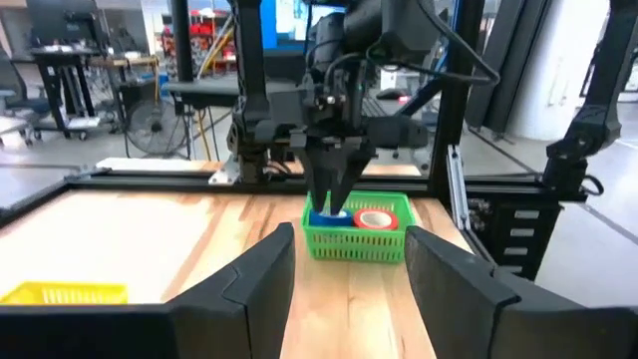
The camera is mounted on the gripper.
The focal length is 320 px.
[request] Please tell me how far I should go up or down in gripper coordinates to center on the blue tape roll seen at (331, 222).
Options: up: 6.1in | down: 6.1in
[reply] down: 6.1in
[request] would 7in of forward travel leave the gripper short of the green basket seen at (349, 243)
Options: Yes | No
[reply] Yes
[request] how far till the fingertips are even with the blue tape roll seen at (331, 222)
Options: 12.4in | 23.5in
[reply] 12.4in
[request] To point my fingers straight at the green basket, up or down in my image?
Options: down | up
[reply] down
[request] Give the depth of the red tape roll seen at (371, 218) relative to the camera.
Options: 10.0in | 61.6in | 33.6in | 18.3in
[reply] 18.3in
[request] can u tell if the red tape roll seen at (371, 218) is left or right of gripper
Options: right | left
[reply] right
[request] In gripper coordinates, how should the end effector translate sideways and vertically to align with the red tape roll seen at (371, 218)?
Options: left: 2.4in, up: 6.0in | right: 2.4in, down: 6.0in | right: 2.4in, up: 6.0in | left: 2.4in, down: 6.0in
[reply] right: 2.4in, down: 6.0in
